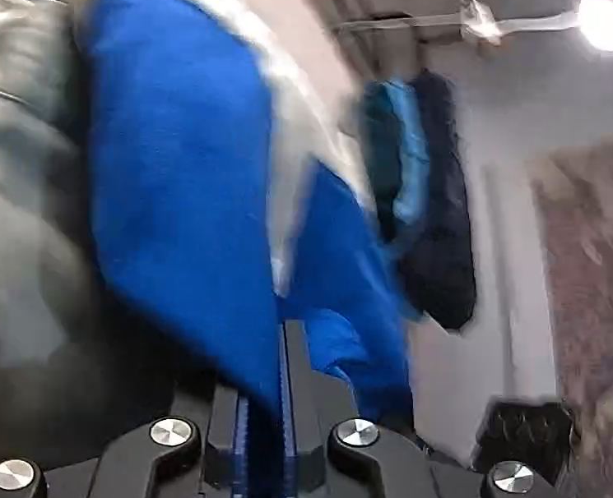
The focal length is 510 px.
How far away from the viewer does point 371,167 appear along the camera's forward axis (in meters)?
0.741

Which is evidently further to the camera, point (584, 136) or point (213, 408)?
point (584, 136)

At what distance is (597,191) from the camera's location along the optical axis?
57.77 inches

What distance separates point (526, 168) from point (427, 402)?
2.764 ft

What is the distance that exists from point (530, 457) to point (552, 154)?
1.542 m

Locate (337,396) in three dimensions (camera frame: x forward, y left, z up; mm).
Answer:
(98, -6, -29)

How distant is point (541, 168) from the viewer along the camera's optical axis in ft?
5.236

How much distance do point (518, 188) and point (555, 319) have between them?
0.471 meters

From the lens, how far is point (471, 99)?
183.5 centimetres

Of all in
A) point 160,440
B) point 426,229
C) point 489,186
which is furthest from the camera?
point 489,186

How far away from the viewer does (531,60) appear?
5.836ft

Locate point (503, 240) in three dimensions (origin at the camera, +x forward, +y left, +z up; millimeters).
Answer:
(1559, -640, 20)

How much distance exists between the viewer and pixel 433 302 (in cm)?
72.3

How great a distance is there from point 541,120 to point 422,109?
1202mm

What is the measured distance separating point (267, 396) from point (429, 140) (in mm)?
641

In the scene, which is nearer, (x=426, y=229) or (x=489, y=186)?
(x=426, y=229)

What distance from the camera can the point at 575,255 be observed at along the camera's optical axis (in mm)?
1426

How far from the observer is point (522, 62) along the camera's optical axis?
5.895 ft

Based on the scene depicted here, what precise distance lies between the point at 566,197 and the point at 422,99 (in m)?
1.052

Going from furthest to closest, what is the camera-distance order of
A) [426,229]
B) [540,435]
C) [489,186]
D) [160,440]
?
[489,186], [426,229], [540,435], [160,440]

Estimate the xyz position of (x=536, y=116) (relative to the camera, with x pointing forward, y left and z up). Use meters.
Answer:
(1.681, -0.853, 0.467)

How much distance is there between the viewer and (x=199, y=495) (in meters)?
0.071

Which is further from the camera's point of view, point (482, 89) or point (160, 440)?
point (482, 89)
